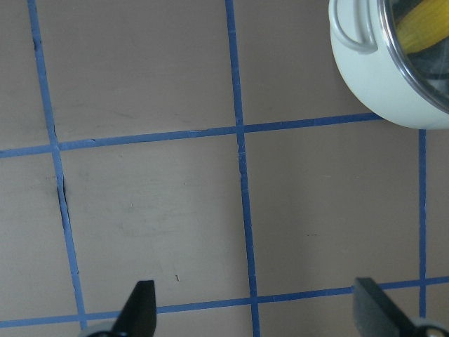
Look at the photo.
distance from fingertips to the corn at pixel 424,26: 0.326 meters.
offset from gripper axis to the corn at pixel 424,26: 0.190 meters right, 0.185 meters up.
